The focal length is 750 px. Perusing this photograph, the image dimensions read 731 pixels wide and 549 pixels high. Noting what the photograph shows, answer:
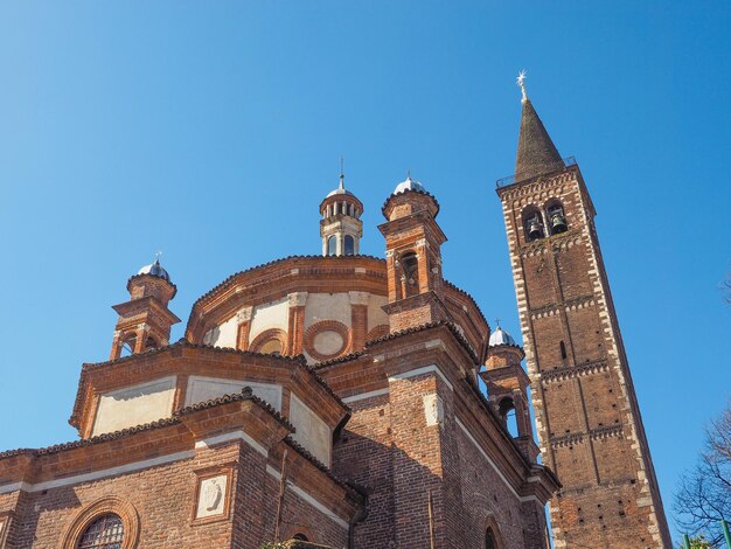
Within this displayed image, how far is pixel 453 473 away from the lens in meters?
14.4

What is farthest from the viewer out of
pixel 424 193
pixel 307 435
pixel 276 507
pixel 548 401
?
pixel 548 401

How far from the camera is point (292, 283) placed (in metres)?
20.2

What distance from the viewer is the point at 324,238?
2503cm

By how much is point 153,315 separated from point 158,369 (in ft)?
17.5

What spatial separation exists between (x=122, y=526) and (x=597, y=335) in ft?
110

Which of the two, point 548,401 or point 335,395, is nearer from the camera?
point 335,395

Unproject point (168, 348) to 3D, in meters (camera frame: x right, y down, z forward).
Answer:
(-3.78, 1.43, 14.38)

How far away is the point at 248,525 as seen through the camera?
11.6 meters

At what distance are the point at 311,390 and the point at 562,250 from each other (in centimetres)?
3404

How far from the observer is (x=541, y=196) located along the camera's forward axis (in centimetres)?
4975

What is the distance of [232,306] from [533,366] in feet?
82.5

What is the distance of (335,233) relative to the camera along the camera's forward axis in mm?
24859

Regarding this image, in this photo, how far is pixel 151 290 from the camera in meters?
20.1

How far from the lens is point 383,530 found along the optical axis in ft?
47.2

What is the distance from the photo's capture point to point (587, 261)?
44.5m

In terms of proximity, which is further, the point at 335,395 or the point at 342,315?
the point at 342,315

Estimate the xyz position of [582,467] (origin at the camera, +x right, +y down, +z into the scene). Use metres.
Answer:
(10.85, 9.68, 37.44)

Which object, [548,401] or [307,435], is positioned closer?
[307,435]

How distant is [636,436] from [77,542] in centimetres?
3113

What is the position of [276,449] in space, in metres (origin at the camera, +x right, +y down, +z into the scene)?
(-1.53, 2.98, 12.77)

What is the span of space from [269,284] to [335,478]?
24.4 feet

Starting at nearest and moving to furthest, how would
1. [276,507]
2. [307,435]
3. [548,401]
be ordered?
[276,507]
[307,435]
[548,401]
